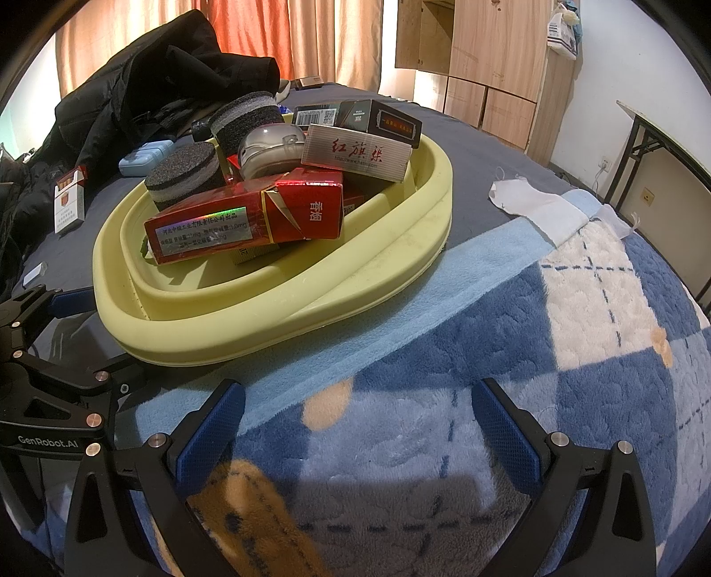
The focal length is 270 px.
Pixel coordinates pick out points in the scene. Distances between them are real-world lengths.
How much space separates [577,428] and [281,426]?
0.438ft

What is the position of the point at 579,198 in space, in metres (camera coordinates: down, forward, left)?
(-0.106, 0.218, -0.241)

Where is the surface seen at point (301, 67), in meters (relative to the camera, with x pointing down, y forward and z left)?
(-1.488, 1.351, 0.354)

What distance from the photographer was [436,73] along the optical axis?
62.27 inches

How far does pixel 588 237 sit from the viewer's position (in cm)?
18.0

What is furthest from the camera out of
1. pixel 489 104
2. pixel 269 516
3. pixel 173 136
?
pixel 489 104

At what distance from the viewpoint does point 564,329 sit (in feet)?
0.410

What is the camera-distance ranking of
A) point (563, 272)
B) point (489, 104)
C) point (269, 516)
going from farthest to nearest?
point (489, 104) → point (563, 272) → point (269, 516)

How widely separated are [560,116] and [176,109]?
2079 millimetres

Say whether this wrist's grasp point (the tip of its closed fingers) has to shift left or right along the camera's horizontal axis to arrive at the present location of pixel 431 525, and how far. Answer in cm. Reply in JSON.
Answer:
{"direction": "right", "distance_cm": 2.5}

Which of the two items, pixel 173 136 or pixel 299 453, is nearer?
pixel 299 453

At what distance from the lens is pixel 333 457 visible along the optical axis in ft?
0.288

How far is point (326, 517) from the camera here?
76mm

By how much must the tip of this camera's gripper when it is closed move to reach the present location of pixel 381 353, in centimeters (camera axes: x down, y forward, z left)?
(-1.2, -1.3, -1.0)

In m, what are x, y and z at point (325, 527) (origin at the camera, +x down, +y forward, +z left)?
(0.081, 0.073, 0.011)

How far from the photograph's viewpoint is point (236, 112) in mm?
159

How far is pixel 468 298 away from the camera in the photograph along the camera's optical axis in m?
0.137

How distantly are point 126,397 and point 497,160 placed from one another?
1.319 ft

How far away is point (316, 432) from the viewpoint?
0.096 metres

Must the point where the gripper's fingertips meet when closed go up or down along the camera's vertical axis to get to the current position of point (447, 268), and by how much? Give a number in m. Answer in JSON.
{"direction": "up", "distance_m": 0.052}

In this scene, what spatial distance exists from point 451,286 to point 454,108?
2.172 meters

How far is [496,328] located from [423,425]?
6.5 cm

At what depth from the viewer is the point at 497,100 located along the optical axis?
4.329ft

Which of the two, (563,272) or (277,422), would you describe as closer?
(277,422)

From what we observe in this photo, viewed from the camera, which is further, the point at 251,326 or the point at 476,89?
the point at 476,89

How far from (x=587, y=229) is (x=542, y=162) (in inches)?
75.38

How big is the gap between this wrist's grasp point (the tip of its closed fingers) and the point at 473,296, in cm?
7.0
